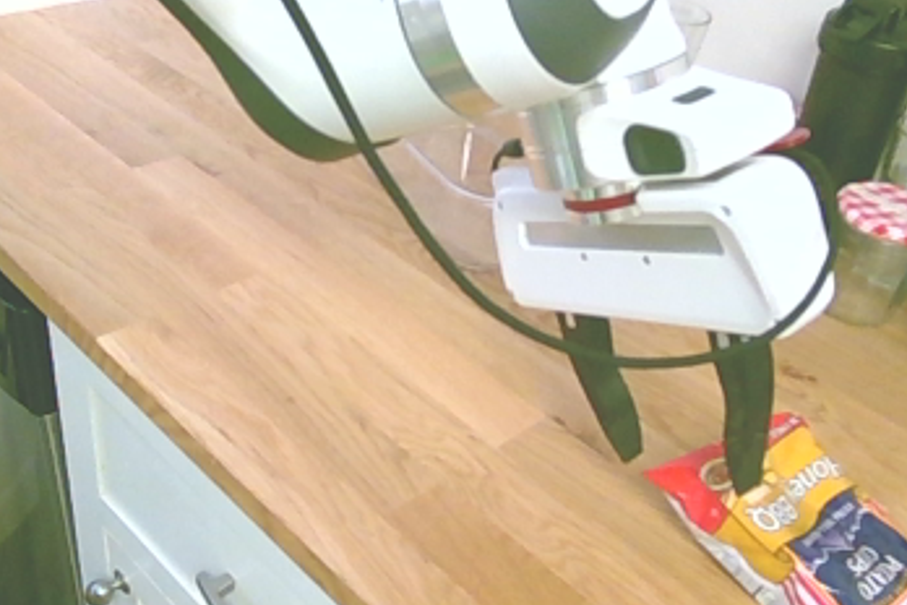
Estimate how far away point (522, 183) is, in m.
0.552
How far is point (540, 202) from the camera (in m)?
0.542
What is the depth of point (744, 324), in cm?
45.8
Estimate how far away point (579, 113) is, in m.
0.461
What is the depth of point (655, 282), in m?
0.494
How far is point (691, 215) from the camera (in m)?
0.456
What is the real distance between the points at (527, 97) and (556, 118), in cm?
7.6
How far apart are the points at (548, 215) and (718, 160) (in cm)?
13.0
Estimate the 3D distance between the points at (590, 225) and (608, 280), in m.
0.030
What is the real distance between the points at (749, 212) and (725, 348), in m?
0.082
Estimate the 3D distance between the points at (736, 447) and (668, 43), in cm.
19.8
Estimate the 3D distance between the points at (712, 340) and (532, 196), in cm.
12.4
